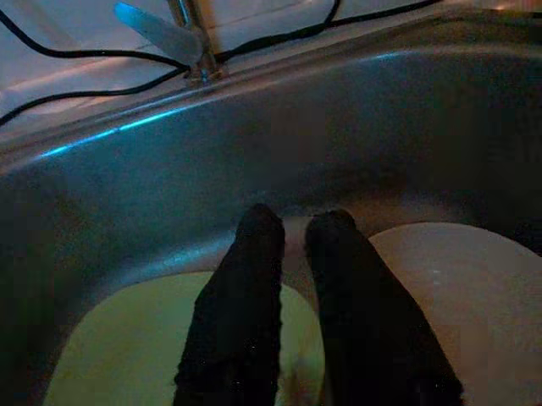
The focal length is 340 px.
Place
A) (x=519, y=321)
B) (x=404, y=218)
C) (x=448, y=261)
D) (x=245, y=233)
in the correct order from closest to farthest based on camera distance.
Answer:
(x=245, y=233)
(x=519, y=321)
(x=448, y=261)
(x=404, y=218)

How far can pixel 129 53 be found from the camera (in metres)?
0.331

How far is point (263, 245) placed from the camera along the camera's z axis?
0.079 meters

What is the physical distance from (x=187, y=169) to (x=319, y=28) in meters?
0.208

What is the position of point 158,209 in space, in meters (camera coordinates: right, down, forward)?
(-0.103, 0.010, 0.320)

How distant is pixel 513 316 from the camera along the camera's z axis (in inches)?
8.70

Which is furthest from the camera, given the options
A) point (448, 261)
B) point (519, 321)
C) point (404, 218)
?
point (404, 218)

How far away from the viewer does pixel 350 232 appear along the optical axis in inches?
3.34

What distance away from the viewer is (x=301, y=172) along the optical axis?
33.1cm

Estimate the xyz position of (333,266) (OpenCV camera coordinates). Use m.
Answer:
(0.015, 0.015, 0.075)

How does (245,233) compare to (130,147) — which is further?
(130,147)

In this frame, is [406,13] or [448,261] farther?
[406,13]

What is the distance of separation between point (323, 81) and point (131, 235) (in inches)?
9.03

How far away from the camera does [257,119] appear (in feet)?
0.996

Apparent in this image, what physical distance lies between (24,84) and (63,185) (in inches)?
5.23

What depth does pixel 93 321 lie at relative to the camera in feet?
0.996

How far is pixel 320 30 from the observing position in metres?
0.360

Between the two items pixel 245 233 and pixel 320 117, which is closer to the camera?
pixel 245 233

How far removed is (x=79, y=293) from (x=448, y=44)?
1.274 ft

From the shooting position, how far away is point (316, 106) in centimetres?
30.6

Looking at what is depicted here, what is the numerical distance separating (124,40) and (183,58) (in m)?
0.094

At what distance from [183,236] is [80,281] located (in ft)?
0.326

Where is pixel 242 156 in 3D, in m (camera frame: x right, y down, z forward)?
(-0.023, -0.039, 0.315)
